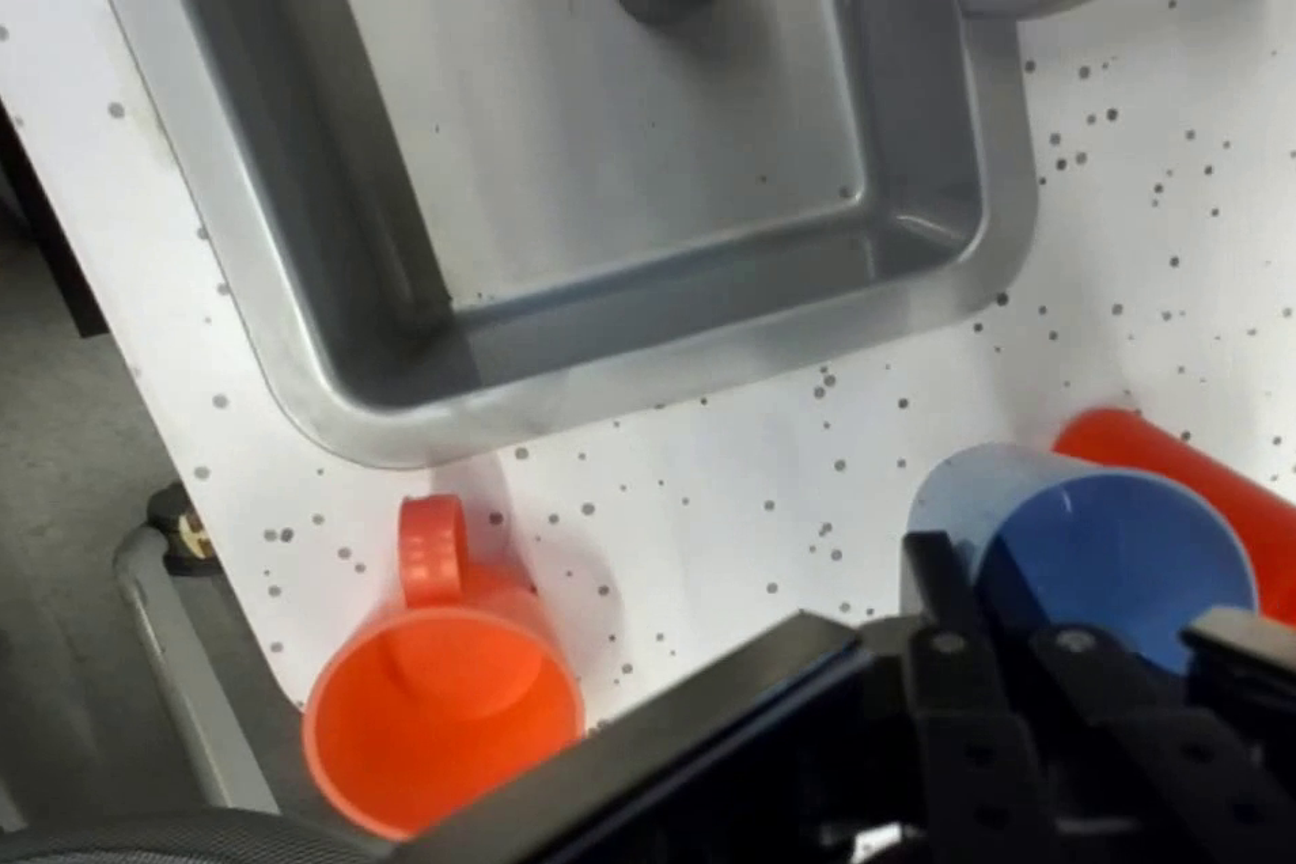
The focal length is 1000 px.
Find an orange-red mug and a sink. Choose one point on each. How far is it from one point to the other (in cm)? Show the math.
Orange-red mug: pixel (446, 708), depth ≈ 24.8 cm
Sink: pixel (650, 151), depth ≈ 28.7 cm
Offset across the image ≈ 15.8 cm
Depth offset = 28.7 - 24.8 = 3.9 cm
Straight-line distance = √(offset across the image² + depth offset²) = √(15.8² + 3.9²) = 16.3 cm
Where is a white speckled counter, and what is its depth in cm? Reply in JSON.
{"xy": [1234, 287], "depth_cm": 26.2}
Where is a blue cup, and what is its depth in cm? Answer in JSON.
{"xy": [1125, 557], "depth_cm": 19.1}
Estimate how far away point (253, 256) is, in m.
0.207
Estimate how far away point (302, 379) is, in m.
0.216
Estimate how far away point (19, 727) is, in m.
0.792
